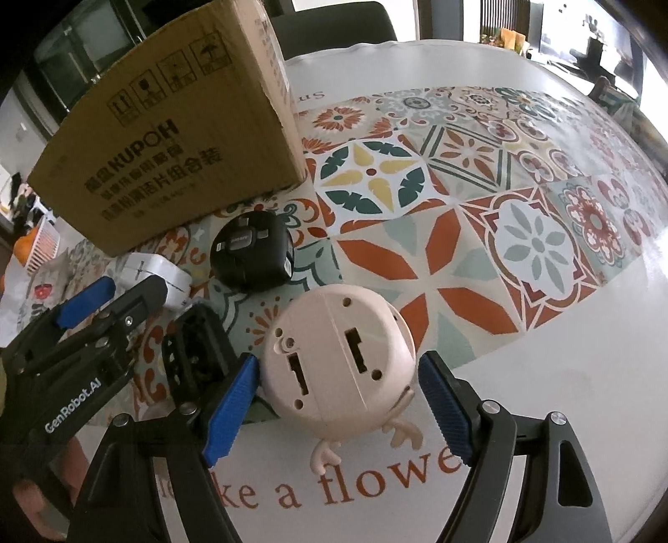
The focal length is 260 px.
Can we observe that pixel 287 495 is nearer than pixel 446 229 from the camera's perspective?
Yes

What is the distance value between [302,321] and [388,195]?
0.112 metres

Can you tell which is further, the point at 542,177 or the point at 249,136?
the point at 542,177

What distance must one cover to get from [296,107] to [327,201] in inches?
6.94

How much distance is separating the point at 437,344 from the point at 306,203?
129 millimetres

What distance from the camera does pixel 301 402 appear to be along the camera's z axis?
93 millimetres

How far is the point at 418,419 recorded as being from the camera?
4.46 inches

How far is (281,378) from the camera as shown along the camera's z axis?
0.098 meters

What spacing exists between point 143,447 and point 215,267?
0.367 feet

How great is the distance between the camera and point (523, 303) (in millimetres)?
124

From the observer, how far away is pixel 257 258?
0.138 metres

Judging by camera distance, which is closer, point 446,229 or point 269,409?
point 269,409

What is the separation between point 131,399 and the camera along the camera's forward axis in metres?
0.141

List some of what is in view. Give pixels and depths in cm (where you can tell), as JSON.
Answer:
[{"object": "tablecloth", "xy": [459, 250], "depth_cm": 14.5}, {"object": "charger", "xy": [158, 272]}]

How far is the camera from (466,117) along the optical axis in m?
0.200

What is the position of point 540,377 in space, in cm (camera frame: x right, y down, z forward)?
(11.5, 5.1, 10.6)

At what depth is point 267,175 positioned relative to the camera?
0.544ft

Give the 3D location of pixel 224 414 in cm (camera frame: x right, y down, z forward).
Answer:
(-3.9, 4.3, 7.4)
